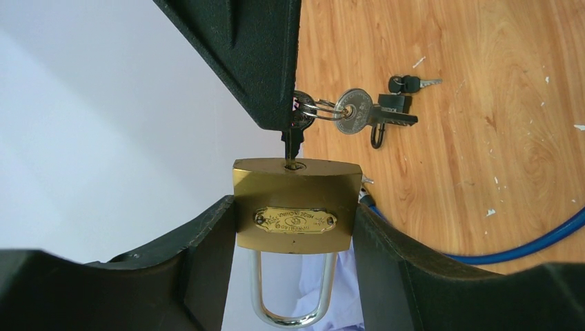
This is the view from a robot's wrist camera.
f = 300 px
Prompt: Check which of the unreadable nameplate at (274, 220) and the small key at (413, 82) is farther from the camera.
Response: The small key.

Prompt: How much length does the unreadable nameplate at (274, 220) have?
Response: Approx. 1.4 in.

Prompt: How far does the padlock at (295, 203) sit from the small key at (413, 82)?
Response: Approx. 16.7 in.

